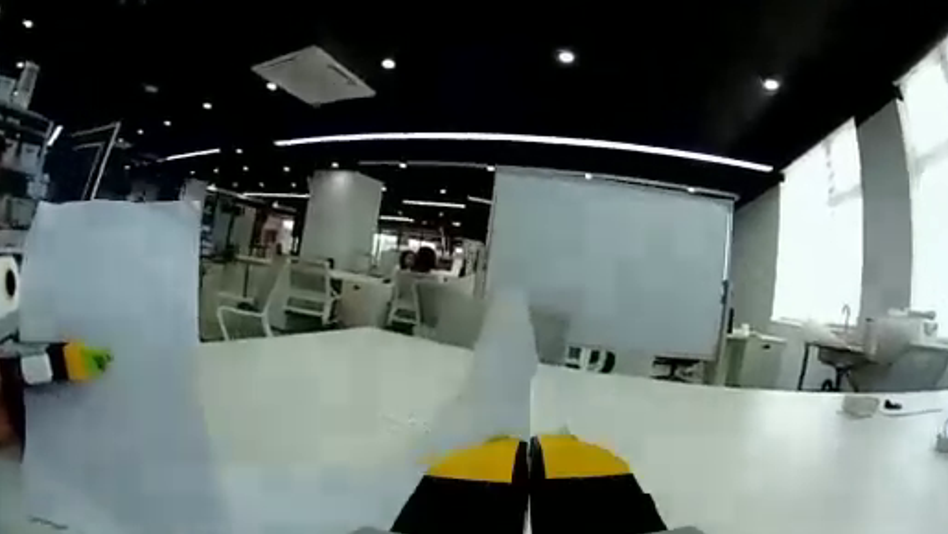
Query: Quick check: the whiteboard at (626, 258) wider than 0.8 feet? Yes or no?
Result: Yes.
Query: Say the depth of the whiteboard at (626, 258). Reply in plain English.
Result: 4.5 feet from the camera.
